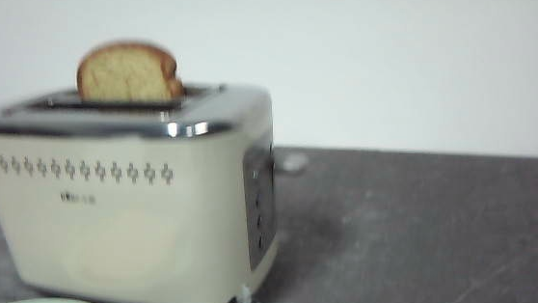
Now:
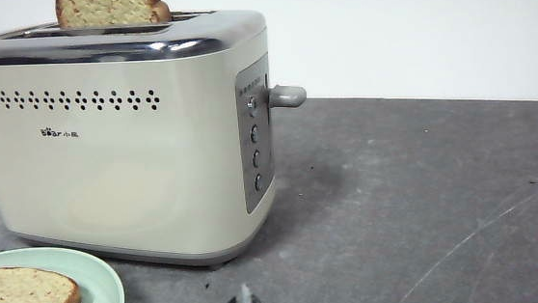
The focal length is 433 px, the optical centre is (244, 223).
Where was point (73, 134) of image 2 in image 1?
[90, 198]
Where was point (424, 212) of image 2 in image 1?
[420, 270]
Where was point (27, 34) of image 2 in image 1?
[50, 102]
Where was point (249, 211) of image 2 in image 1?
[252, 269]
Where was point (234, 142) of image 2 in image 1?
[240, 207]
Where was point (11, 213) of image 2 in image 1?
[25, 265]
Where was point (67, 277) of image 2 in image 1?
out of view
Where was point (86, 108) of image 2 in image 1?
[104, 177]
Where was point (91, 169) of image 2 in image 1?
[105, 229]
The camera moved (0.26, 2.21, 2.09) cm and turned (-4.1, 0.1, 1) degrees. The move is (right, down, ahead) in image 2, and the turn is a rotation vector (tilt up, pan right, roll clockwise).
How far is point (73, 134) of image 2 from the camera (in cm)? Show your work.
Same point in image 1: (90, 198)
Lens distortion: small
Corrected for the turn = (90, 198) rotated by (4.1, -0.1, -1) degrees = (87, 169)
Shift in y = 169 - 134 = 35 px
Pixels from centre = 169 - 223 = -54 px
Depth = (focal length * move down - pixels from centre * move ahead) / shift = (433 * 2.21 - (-54) * 2.09) / 35 = (956.93 - (-112.86)) / 35 = 1069.79 / 35 = 30.6 cm
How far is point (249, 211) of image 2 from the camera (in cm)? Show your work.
Same point in image 1: (252, 269)
Lens distortion: small
Corrected for the turn = (252, 269) rotated by (4.1, -0.1, -1) degrees = (252, 238)
Shift in y = 238 - 211 = 27 px
Pixels from centre = 238 - 223 = 15 px
Depth = (focal length * move down - pixels from centre * move ahead) / shift = (433 * 2.21 - 15 * 2.09) / 27 = (956.93 - 31.35) / 27 = 925.58 / 27 = 34.3 cm
